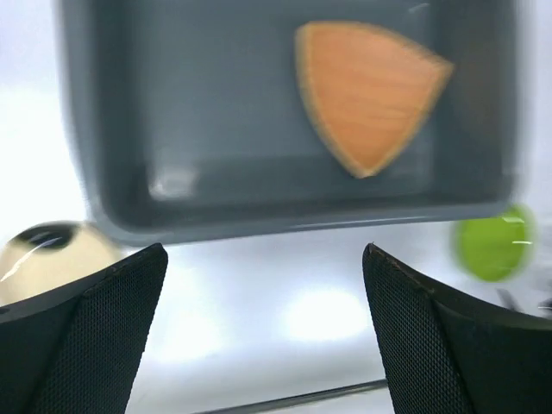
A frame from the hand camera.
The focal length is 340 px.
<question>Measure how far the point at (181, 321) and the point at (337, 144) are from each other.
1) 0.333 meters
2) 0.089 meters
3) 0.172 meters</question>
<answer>1) 0.333 meters</answer>
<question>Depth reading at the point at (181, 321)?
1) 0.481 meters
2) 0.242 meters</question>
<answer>1) 0.481 meters</answer>
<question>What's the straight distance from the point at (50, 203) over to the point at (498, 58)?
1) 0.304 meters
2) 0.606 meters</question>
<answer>2) 0.606 meters</answer>
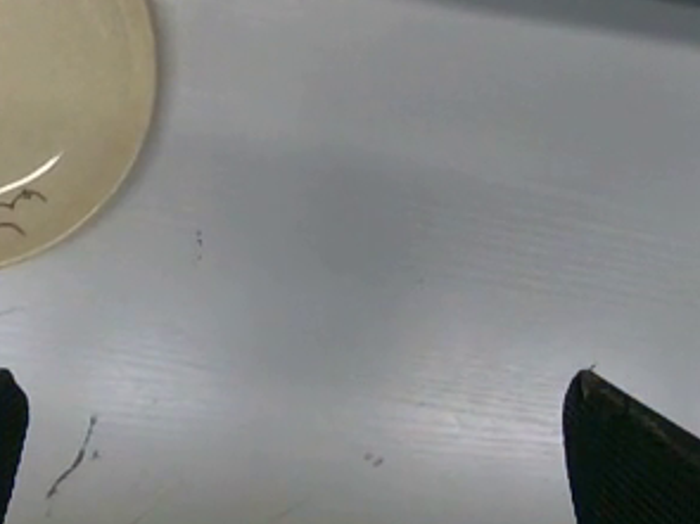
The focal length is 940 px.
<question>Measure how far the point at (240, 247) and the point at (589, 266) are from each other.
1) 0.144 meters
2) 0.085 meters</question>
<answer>1) 0.144 meters</answer>
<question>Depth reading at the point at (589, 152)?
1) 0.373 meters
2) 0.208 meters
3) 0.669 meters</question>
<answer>1) 0.373 meters</answer>
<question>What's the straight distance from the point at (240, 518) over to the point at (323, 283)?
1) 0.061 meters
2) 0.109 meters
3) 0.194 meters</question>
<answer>2) 0.109 meters</answer>
